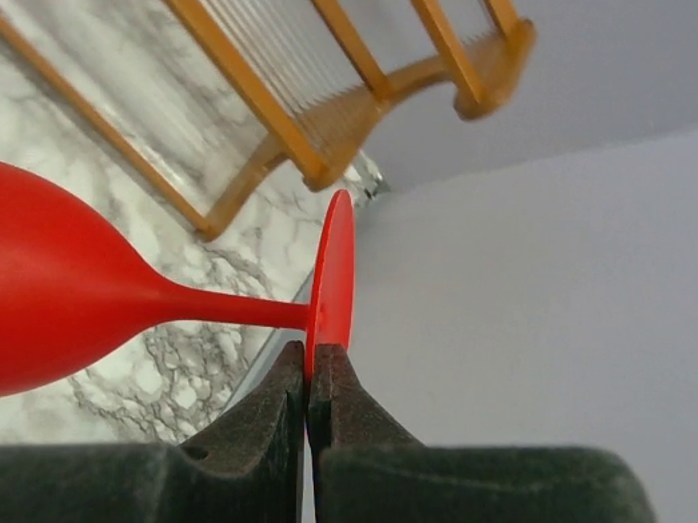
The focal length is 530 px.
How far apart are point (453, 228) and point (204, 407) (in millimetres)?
341

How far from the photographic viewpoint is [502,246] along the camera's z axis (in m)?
0.55

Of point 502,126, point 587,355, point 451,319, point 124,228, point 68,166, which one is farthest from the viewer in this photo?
point 502,126

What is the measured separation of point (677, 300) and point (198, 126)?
45.7 cm

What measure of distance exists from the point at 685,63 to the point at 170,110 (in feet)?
1.57

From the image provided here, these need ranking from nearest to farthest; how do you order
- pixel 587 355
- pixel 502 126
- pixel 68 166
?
pixel 587 355
pixel 68 166
pixel 502 126

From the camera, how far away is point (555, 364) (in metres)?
0.42

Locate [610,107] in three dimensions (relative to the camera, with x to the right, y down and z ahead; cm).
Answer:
(26.3, -15.4, 53.8)

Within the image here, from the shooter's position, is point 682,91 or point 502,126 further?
point 502,126

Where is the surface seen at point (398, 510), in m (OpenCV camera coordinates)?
(0.003, 0.015, 0.031)

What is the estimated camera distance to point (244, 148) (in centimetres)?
57.7

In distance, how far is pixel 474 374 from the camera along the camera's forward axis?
17.86 inches

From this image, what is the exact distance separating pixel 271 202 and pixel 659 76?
40.4 centimetres

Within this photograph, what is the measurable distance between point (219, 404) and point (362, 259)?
26.1 centimetres

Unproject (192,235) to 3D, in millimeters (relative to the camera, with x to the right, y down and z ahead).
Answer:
(-156, -26, 524)

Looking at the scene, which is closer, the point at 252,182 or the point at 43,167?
the point at 43,167

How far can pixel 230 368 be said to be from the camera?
543 mm

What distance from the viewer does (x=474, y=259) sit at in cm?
56.1

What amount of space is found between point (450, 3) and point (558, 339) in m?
0.28

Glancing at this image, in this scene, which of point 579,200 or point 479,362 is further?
point 579,200

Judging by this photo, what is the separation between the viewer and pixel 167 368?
19.44 inches

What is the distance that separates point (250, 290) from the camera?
1.866 feet

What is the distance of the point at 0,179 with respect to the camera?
143 millimetres
